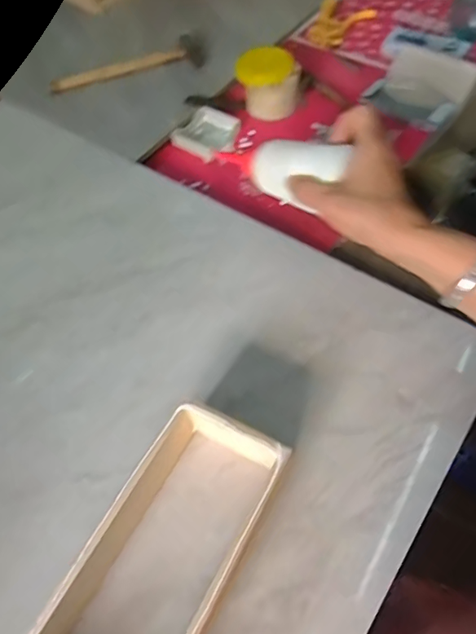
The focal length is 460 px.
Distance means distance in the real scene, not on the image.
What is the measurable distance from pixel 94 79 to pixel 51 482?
625 millimetres

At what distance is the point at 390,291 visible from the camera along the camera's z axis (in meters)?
0.496

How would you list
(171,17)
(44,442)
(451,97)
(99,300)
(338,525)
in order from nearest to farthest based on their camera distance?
(338,525), (44,442), (99,300), (451,97), (171,17)

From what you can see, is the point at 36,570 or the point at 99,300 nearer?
the point at 36,570

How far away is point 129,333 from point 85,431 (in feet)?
0.360

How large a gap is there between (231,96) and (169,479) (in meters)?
0.576

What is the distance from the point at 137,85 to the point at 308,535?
71.2 centimetres

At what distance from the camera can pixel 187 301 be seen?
507 mm

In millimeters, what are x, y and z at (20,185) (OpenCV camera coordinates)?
(-283, -172, 607)

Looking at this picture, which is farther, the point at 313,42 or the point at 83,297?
the point at 313,42

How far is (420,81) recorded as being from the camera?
0.686 m

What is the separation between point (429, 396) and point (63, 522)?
1.131ft

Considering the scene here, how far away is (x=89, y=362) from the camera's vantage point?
480mm

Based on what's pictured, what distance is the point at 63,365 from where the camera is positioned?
47.8 centimetres

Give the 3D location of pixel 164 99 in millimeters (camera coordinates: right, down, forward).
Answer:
(-117, -347, 742)

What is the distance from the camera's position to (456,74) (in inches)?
25.94

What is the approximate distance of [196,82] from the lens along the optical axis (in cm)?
74.3

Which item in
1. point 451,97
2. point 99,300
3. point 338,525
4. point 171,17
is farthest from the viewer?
point 171,17

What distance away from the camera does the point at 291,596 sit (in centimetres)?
35.2

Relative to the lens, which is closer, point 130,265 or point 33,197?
point 130,265

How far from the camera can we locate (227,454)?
0.413m

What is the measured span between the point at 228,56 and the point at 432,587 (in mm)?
770

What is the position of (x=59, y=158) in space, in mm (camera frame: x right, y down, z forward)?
(-243, -215, 632)
